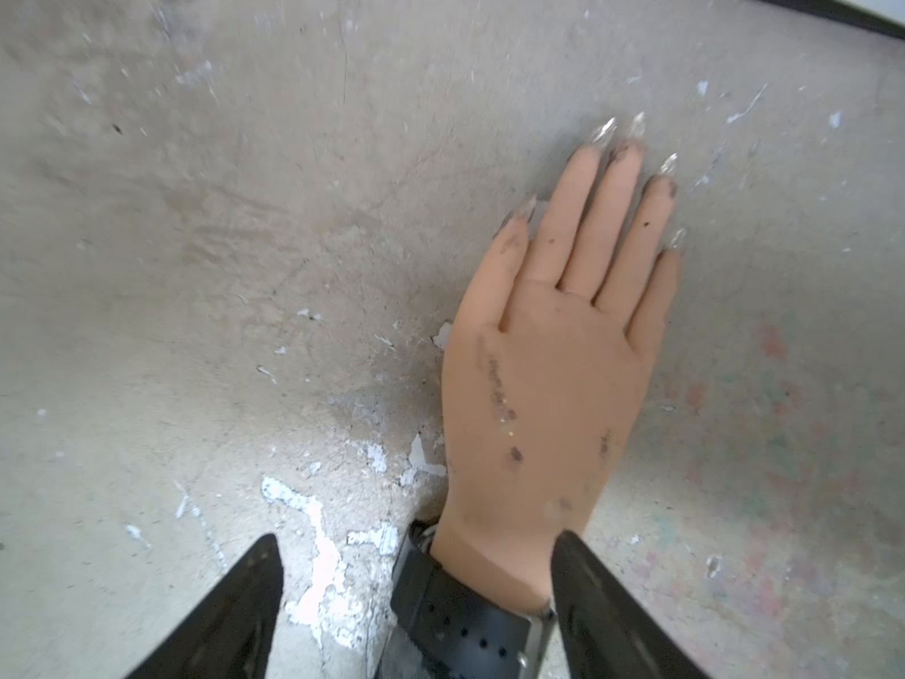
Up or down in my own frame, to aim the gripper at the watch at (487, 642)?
Down.
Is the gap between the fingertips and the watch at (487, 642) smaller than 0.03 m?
No.
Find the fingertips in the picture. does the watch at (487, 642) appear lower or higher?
Lower.
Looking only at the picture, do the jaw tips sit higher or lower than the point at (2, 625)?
Higher.
